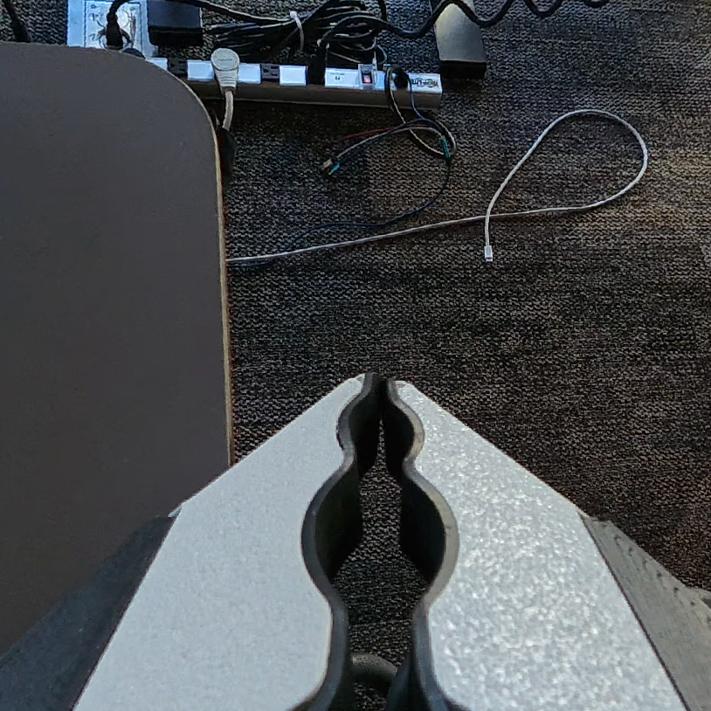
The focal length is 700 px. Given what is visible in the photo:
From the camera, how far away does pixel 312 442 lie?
0.111 m

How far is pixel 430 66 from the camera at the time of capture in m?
1.165

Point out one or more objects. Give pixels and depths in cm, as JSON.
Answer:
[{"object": "dark table", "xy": [61, 334], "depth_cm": 12.7}, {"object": "power strip", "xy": [306, 79], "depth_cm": 106.3}]

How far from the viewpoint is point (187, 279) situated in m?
0.136

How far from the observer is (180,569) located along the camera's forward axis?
0.086 metres

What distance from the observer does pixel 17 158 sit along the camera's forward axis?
0.470 ft

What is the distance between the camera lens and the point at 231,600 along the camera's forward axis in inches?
3.19

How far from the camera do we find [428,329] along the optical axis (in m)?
0.956

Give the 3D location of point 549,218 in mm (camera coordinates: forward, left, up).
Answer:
(1067, -295, 192)

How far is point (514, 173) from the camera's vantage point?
1.100m
